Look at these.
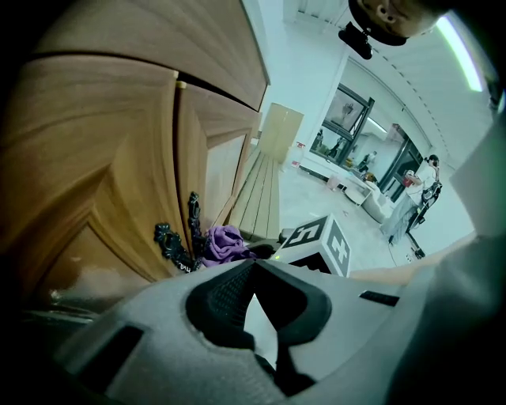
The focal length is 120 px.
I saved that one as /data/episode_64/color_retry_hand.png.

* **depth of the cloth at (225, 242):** 21.7 centimetres.
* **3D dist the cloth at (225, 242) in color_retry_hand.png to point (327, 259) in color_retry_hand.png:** 17.5 centimetres.
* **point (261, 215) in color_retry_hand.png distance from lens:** 85.1 centimetres.
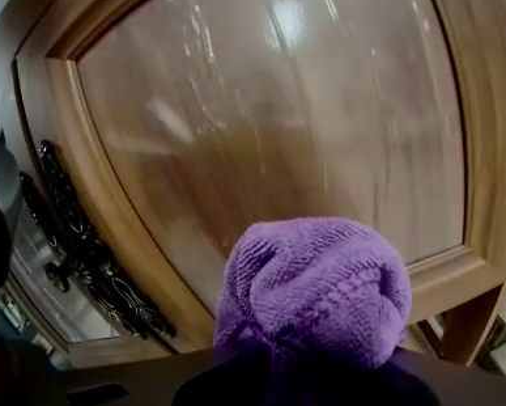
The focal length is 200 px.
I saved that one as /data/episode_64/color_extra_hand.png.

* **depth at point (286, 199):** 9.5 centimetres.
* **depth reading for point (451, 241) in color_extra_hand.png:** 7.7 centimetres.
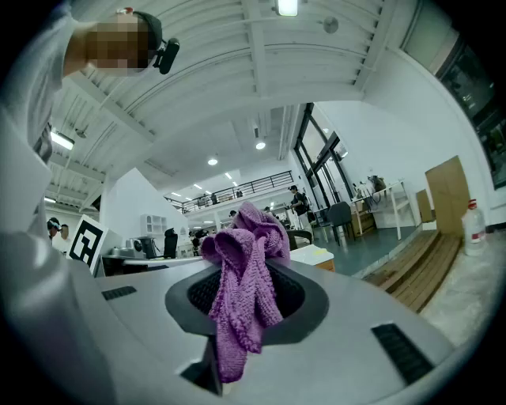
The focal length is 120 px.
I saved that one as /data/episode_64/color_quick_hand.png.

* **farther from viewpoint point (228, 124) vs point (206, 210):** Point (206, 210).
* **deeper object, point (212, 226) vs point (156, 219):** Point (212, 226).
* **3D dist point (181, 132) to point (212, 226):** 593.1 centimetres.
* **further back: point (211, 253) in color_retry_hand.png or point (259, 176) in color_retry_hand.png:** Point (259, 176) in color_retry_hand.png.
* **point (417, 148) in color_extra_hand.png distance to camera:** 7.3 centimetres.
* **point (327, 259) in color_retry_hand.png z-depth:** 9.2 centimetres.
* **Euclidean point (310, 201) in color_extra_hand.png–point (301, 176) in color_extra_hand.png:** 1.3 centimetres.
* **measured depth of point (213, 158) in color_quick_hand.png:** 641.2 centimetres.
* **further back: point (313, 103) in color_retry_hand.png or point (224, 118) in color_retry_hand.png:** Point (313, 103) in color_retry_hand.png.
